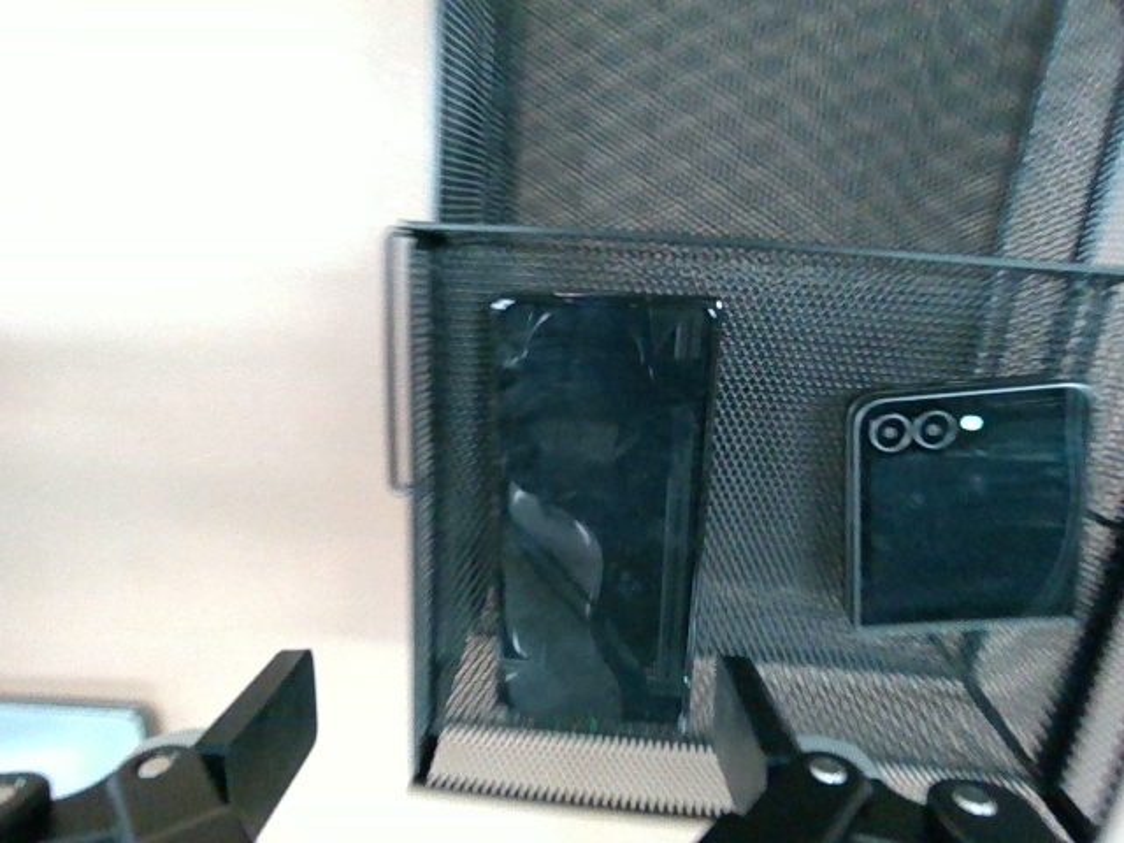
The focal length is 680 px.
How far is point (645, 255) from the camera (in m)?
0.216
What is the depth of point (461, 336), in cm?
23.7
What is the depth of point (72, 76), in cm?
33.1
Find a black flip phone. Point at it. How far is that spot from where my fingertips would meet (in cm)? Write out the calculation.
Where the fingertips would meet: pixel (521, 671), depth ≈ 16.4 cm
Black flip phone: pixel (966, 475), depth ≈ 21.5 cm
Forward = object depth - fingertip depth = 21.5 - 16.4 = 5.1 cm
Right of the fingertips ≈ 13.8 cm
Down from the fingertips ≈ -4.4 cm
Straight-line distance = √(forward² + right² + down²) = √(5.1² + 13.8² + (-4.4)²) = 15.4 cm
